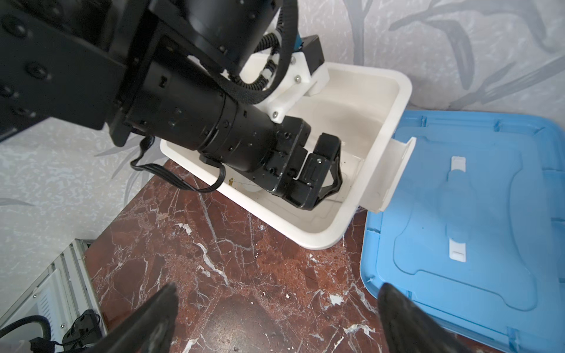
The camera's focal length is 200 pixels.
- down or up in the image to keep the gripper away from the white tub seen at x=356, y=111?
= down
- With the gripper held fixed, is a leftward move what the blue lid needs to line up with it? Answer yes or no.
= yes
- is the white tub seen at x=356, y=111 on the left or right of the robot's hand in this shot?
= right
- With the white tub seen at x=356, y=111 as the fixed target, is the blue lid moved down or up in the image?
= up
- Does a forward translation of 15 centimetres carry the gripper's fingertips past the point level with the blue lid? Answer yes or no.
= no
- Does a forward move of 20 centimetres take the gripper's fingertips past the white tub seen at x=356, y=111? Answer yes or no.
= no
